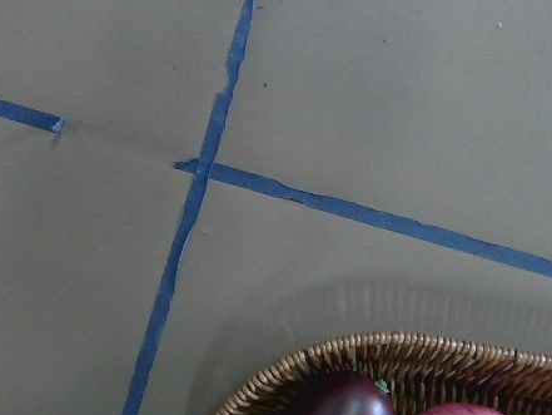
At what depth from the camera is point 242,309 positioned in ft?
1.145

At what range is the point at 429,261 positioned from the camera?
352mm

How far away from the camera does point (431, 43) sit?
1.140 feet

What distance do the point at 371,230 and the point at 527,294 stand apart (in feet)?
0.328

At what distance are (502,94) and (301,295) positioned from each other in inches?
6.58

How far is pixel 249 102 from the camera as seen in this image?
1.131 feet

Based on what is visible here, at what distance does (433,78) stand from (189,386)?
0.771 ft

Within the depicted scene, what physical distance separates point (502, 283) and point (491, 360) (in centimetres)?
6.1

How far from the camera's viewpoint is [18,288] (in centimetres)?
34.4

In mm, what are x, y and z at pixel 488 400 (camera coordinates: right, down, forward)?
(124, 113, 347)

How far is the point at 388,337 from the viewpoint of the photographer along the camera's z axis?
1.003ft

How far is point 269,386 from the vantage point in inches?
12.32

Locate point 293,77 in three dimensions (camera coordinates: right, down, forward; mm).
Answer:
(10, -77, 345)

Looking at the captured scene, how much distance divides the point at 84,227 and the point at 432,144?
0.214 metres

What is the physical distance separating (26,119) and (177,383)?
18.4cm

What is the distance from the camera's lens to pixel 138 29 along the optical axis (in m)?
0.341

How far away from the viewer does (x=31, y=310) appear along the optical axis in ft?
1.131

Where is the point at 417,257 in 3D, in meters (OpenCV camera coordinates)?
(0.084, 0.030, 0.352)
